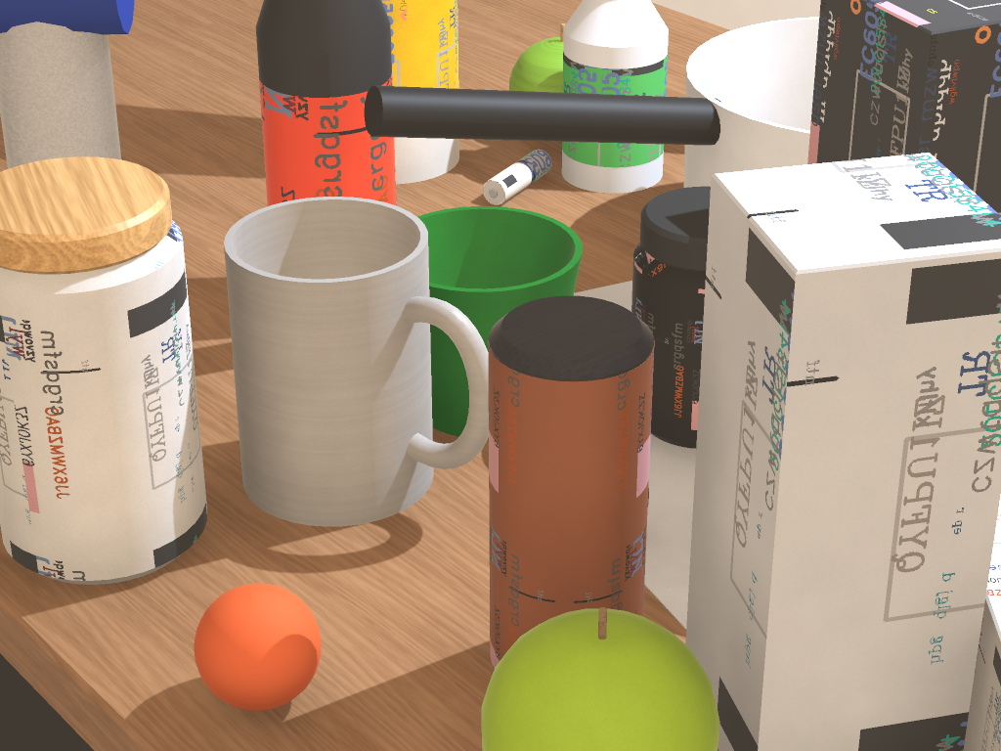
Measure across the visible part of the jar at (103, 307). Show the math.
Physical span ≈ 15.7 cm
Edges: (103, 157), (103, 583)
Apparent span = 583 - 157 = 426 px
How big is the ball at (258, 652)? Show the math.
Physical span ≈ 4.2 cm
Edges: (258, 583), (258, 710)
Apparent span = 710 - 583 = 127 px
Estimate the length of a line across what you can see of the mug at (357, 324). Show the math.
Physical span ≈ 12.9 cm
Edges: (347, 196), (373, 520)
Apparent span = √((373 - 347)² + (520 - 196)²) = 325 px
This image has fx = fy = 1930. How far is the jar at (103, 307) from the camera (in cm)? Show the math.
Depth = focal length · physical span / apparent span = 1930 · 15.7 / 426 = 71.1 cm
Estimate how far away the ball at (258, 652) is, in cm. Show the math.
Depth = focal length · physical span / apparent span = 1930 · 4.2 / 127 = 63.8 cm
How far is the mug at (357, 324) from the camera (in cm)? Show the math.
Depth = focal length · physical span / apparent span = 1930 · 12.9 / 325 = 76.6 cm
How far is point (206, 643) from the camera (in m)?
0.639
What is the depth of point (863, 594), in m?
0.578
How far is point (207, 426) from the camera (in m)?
0.825
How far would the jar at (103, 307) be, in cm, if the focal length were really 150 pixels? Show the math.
Depth = focal length · physical span / apparent span = 150 · 15.7 / 426 = 5.5 cm
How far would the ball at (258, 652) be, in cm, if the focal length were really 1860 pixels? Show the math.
Depth = focal length · physical span / apparent span = 1860 · 4.2 / 127 = 61.5 cm
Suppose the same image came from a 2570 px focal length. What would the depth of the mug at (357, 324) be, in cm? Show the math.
Depth = focal length · physical span / apparent span = 2570 · 12.9 / 325 = 102.0 cm
